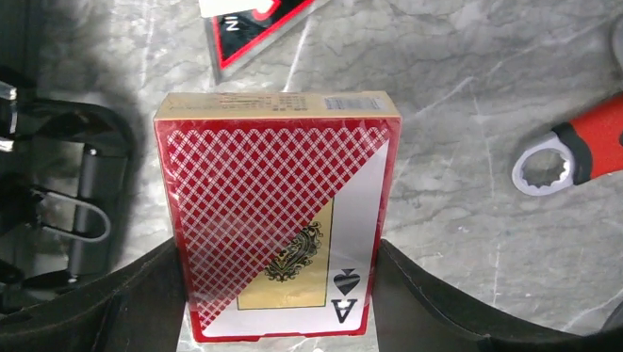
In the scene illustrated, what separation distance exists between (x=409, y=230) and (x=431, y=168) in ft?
0.13

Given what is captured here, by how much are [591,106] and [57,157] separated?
29.4cm

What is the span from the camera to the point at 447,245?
245 mm

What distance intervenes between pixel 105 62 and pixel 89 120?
0.04 meters

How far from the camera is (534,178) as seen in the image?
0.22 meters

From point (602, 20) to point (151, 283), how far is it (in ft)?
0.71

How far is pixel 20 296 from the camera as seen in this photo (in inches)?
9.26

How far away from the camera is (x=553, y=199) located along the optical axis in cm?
22.7

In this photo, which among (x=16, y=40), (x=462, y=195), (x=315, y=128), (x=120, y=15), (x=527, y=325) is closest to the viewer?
(x=527, y=325)

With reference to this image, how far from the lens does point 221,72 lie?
207mm

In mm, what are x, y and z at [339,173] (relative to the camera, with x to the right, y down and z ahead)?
(8, -1, 115)

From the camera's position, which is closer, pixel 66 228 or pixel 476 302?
pixel 476 302

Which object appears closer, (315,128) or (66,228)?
(315,128)

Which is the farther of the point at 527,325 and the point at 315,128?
the point at 315,128

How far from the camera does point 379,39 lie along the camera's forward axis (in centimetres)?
20.1

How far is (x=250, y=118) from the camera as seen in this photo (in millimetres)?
106

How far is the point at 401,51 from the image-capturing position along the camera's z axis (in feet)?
0.66

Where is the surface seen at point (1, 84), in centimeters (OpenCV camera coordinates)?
(-13.5, -4.0, 17.3)

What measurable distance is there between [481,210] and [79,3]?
240 mm

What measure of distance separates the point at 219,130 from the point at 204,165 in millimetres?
11

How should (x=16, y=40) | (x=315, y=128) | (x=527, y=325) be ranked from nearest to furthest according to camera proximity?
(x=527, y=325) → (x=315, y=128) → (x=16, y=40)

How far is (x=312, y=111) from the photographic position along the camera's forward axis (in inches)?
4.37

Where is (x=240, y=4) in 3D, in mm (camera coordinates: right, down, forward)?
(-33, -80, 192)
